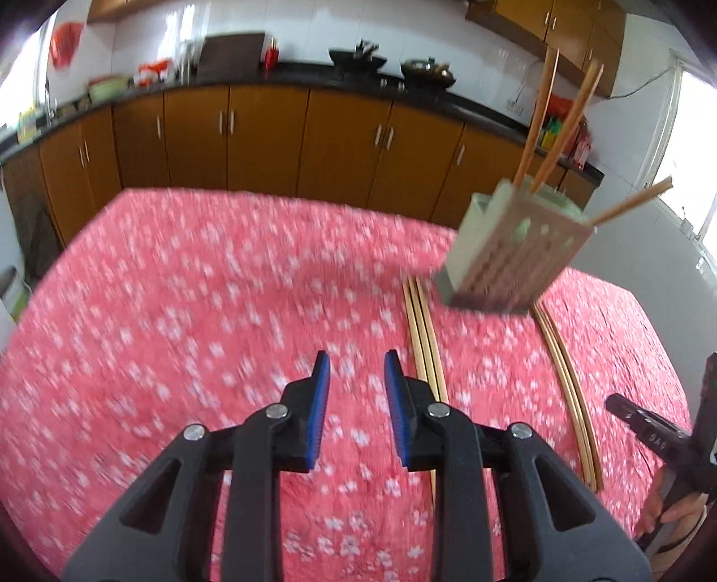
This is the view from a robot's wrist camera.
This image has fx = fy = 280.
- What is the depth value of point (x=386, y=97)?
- 1021 millimeters
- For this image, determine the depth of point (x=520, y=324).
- 288 millimeters
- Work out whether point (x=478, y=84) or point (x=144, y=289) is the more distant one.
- point (x=478, y=84)
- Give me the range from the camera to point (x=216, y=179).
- 1238 millimeters
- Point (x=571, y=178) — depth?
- 1272 millimeters
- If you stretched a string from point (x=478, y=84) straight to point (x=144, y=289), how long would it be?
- 2097 millimeters
